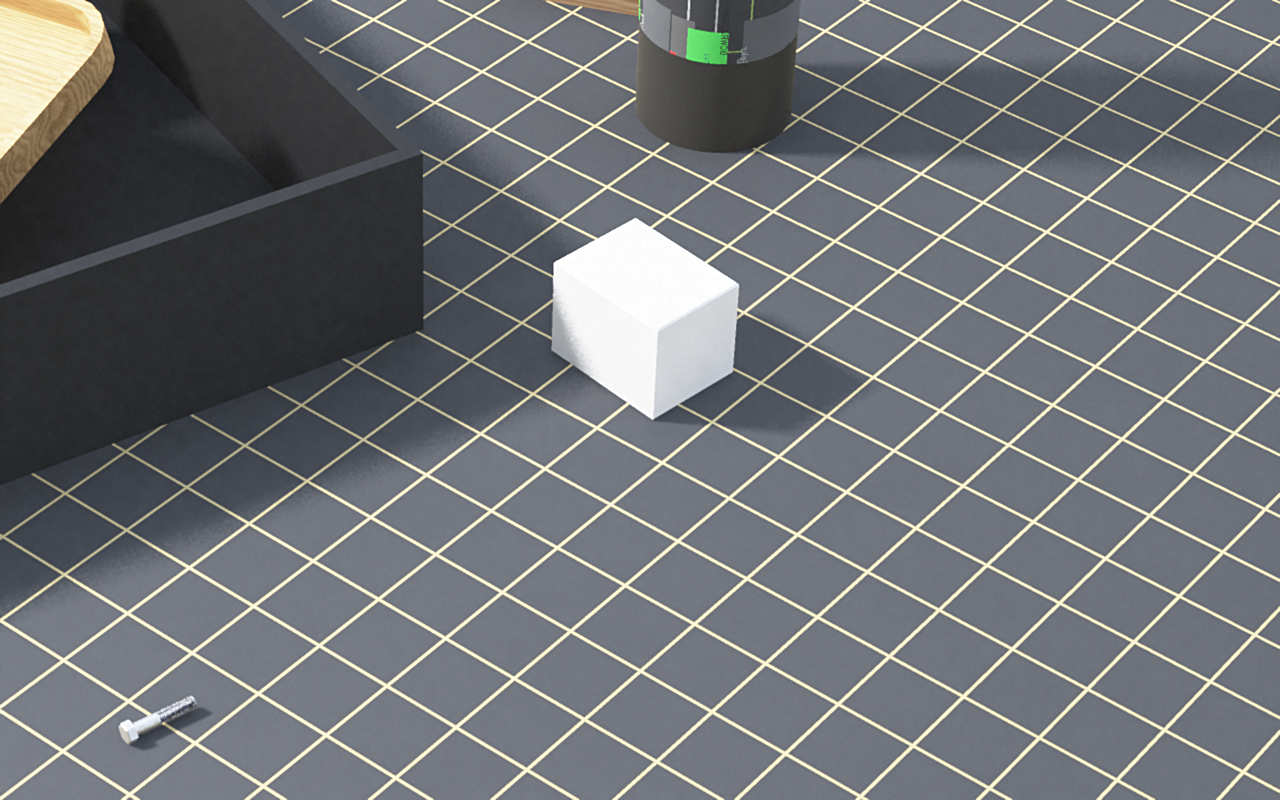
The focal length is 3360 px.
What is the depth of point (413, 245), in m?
1.148
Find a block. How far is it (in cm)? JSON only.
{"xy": [644, 318], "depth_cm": 112.0}
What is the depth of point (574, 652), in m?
1.051
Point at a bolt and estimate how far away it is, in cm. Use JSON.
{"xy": [154, 719], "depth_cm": 101.5}
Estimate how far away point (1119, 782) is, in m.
1.017
